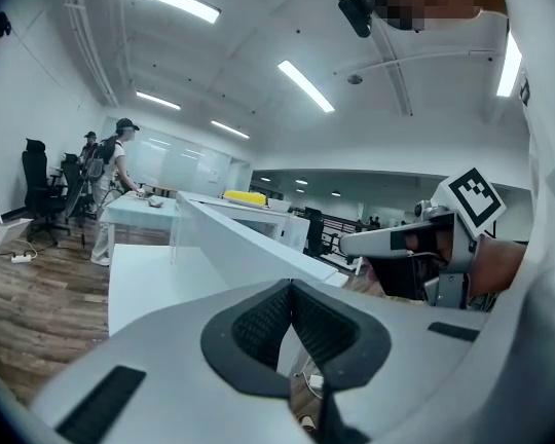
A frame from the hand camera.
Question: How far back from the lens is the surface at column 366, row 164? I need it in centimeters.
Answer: 281.6 cm

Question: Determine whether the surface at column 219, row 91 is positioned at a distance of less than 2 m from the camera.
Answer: Nope

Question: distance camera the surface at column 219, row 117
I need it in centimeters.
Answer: 460.0 cm

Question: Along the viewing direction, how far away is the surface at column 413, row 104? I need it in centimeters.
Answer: 176.0 cm

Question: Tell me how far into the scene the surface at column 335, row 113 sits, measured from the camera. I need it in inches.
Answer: 126.6 in

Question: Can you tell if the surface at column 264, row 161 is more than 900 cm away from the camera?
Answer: Nope

